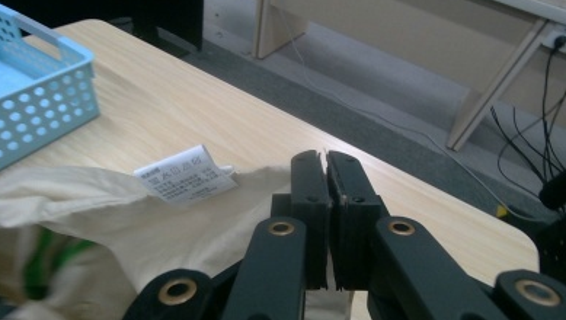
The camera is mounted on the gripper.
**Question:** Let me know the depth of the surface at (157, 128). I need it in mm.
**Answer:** 423

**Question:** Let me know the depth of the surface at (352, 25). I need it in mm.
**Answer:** 1529

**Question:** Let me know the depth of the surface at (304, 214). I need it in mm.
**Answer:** 76

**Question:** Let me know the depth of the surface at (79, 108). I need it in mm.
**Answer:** 388

